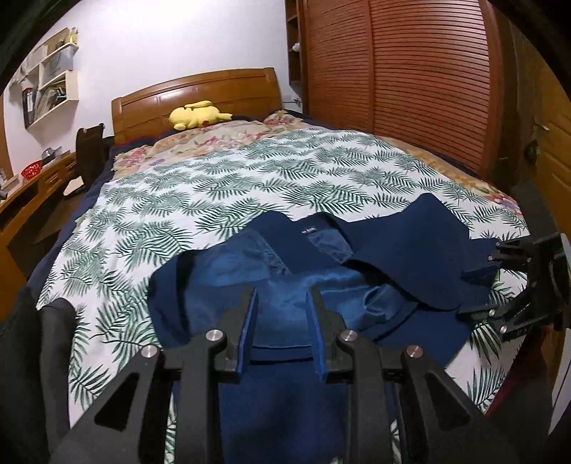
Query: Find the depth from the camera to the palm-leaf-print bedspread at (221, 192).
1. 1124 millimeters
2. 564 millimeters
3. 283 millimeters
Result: 2.
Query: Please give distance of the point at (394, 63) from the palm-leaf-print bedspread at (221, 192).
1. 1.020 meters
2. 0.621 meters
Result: 1.
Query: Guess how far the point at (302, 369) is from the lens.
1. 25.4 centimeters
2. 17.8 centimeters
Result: 2.
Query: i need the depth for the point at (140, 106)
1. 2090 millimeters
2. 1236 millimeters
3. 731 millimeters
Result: 2.
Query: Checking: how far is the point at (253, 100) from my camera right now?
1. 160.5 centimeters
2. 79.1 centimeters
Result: 1.
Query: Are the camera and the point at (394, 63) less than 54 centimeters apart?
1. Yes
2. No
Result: 2.
